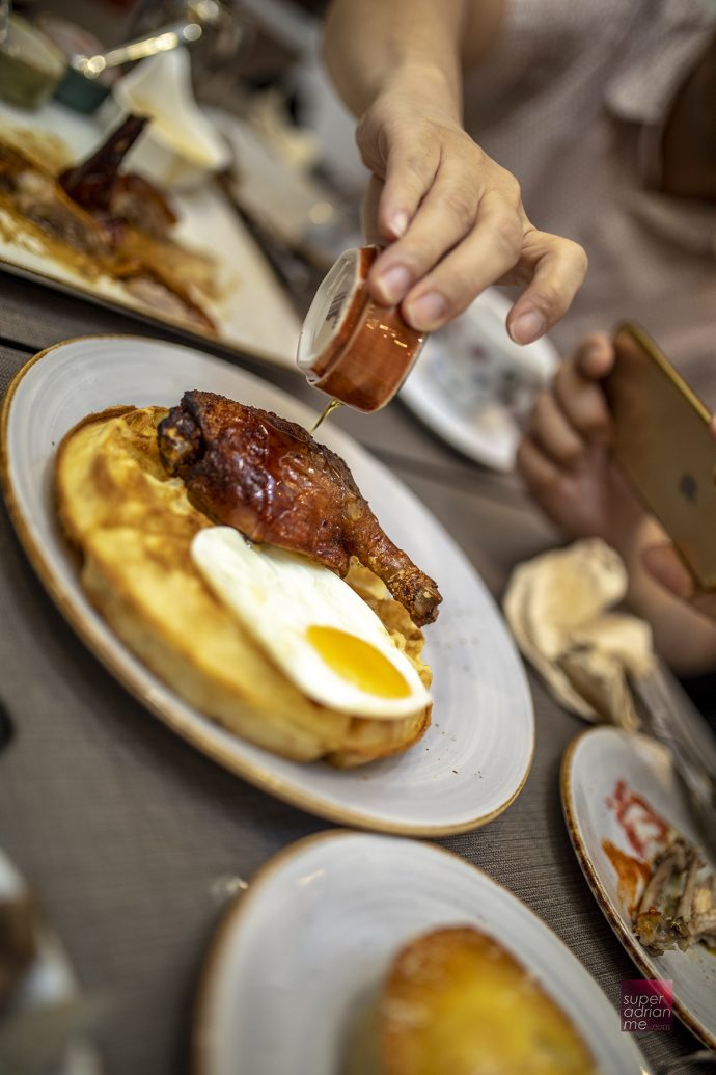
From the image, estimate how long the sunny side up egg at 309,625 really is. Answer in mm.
97 millimetres

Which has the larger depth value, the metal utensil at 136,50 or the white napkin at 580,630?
the metal utensil

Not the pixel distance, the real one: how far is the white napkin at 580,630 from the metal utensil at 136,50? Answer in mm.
472 millimetres

